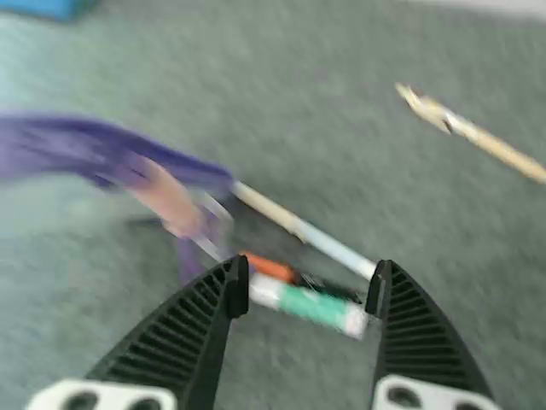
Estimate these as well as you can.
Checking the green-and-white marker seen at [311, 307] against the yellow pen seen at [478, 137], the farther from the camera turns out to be the yellow pen.
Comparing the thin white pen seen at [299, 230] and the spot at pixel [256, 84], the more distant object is the spot at pixel [256, 84].
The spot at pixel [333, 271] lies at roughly 29 centimetres from the camera.
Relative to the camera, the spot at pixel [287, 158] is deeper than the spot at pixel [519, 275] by 6 centimetres.
